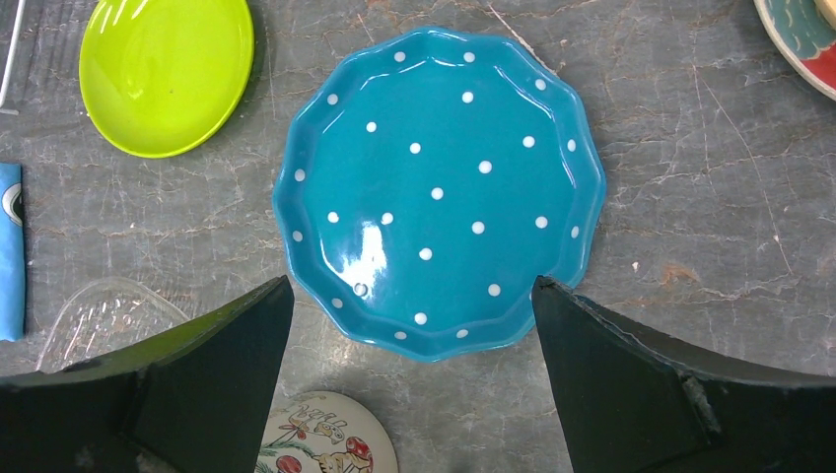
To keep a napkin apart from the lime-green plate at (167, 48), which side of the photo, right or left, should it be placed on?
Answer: Right
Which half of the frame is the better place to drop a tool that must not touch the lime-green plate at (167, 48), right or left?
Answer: Right
